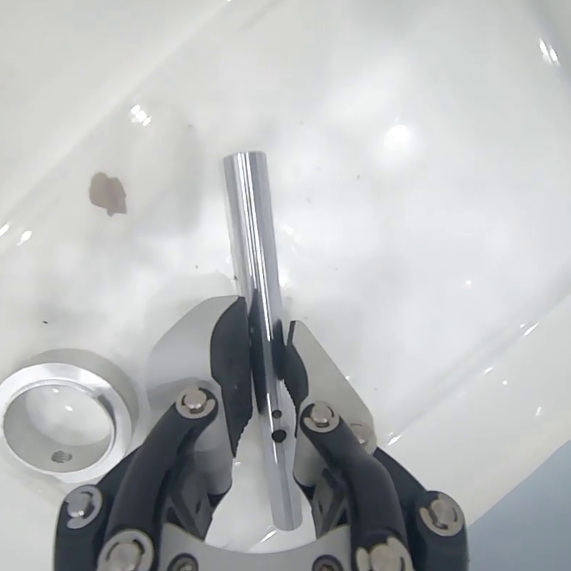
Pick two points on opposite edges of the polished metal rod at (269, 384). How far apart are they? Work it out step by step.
Real span ≈ 15.2 cm
Edge pixels: (242, 151), (286, 530)
Span in the image = √((286 - 242)² + (530 - 151)²) = 382 px
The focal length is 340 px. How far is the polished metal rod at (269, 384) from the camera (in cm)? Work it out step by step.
Depth = focal length · real span / span in the image = 340 · 15.2 / 382 = 13.5 cm
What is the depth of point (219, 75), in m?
0.111
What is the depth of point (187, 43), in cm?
10.7
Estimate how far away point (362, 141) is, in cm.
12.3
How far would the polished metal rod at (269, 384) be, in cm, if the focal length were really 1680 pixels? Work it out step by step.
Depth = focal length · real span / span in the image = 1680 · 15.2 / 382 = 66.8 cm
